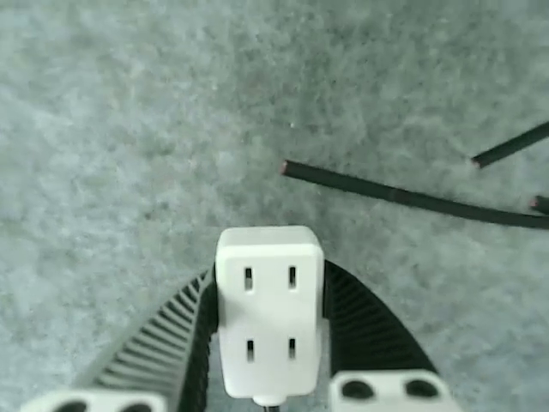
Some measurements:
Taking depth into account, what's the distance between the surface at (350, 107) and the surface at (281, 45)? In centimeters, please. Digits only. -> 3.1
In this image, which is closer: the surface at (424, 385) or the surface at (54, 27)? -> surface at (424, 385)
Tell me if the surface at (350, 107) is beyond 30 centimetres from the camera. (yes/no) -> no
checking depth order, the surface at (281, 45) or the surface at (165, 251) nearer the camera? -> surface at (281, 45)
